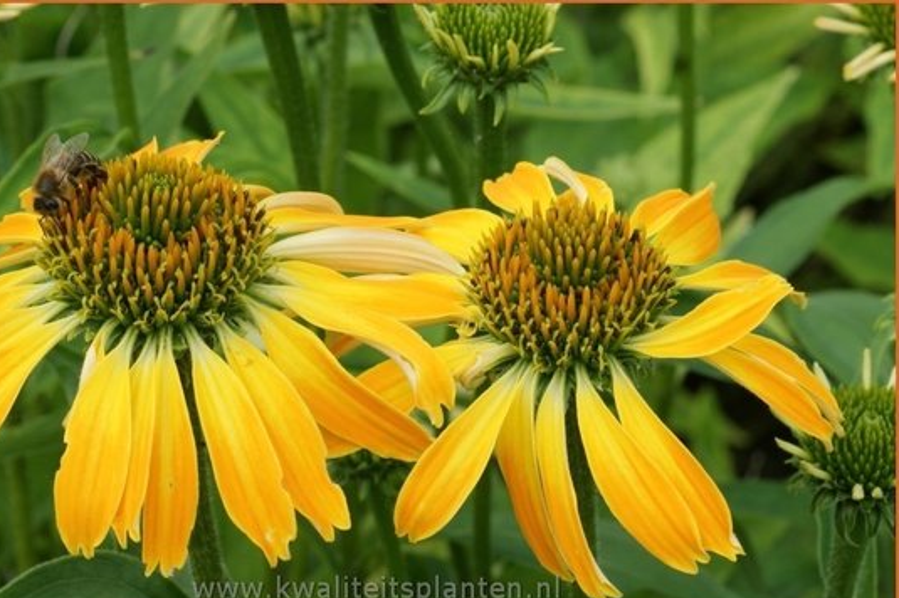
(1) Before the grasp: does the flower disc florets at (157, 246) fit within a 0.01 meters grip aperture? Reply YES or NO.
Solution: NO
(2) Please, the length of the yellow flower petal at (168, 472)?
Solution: 0.032 meters or so.
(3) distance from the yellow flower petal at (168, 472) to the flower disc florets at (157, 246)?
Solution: Best guess: 0.037 meters.
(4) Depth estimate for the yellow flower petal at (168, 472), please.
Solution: The depth is 0.345 meters.
